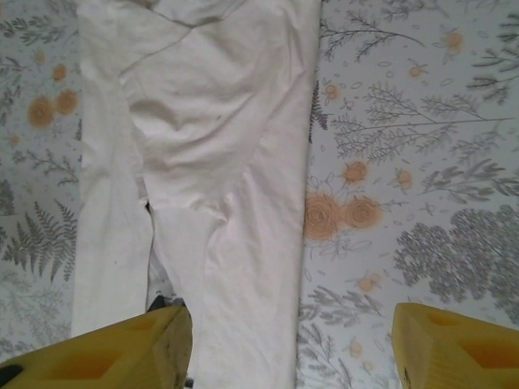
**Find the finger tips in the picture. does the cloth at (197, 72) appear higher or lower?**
Higher.

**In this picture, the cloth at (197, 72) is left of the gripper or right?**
Left.

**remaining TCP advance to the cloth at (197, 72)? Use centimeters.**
33.7 cm.

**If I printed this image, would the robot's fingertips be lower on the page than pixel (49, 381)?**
No.

